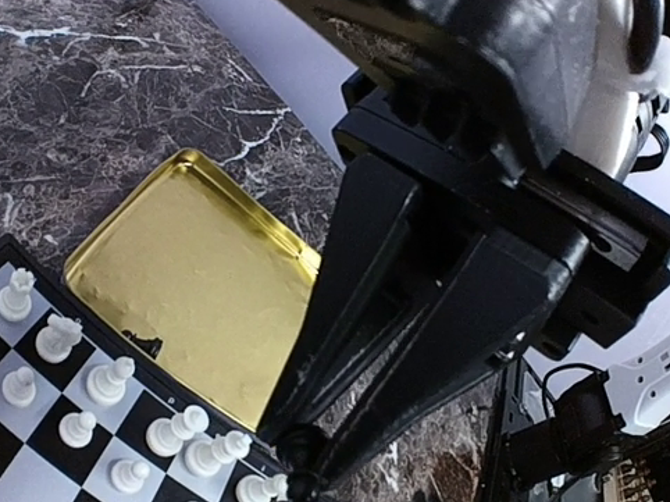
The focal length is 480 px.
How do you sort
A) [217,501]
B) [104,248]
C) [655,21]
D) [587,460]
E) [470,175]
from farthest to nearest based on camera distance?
[587,460]
[104,248]
[217,501]
[470,175]
[655,21]

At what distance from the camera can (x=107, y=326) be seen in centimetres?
22.7

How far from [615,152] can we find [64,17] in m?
0.435

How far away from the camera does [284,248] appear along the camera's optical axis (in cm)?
38.9

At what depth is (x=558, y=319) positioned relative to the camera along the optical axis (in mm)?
133

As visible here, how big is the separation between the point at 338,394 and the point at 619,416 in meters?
0.355

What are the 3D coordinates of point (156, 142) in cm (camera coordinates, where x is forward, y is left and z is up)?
(35.1, 14.0, 8.5)

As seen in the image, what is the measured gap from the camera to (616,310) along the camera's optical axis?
104 millimetres

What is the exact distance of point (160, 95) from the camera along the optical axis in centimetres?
38.4

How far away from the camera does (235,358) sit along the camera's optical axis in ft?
0.969

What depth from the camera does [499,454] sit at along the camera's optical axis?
17.28 inches

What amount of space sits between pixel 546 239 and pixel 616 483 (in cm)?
73.7

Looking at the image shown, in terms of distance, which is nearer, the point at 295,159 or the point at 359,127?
the point at 359,127

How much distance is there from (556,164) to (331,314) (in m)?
0.063

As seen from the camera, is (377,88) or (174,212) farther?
(174,212)

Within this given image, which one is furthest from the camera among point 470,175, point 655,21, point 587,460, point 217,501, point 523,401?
point 523,401

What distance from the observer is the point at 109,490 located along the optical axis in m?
0.179

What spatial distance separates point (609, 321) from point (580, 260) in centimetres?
3.1

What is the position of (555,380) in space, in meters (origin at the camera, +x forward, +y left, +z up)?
(0.616, -0.315, -0.184)

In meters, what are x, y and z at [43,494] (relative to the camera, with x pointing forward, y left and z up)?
(0.157, 0.124, -0.101)

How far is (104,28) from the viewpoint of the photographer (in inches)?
14.84

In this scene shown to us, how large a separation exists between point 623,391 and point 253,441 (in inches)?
12.53
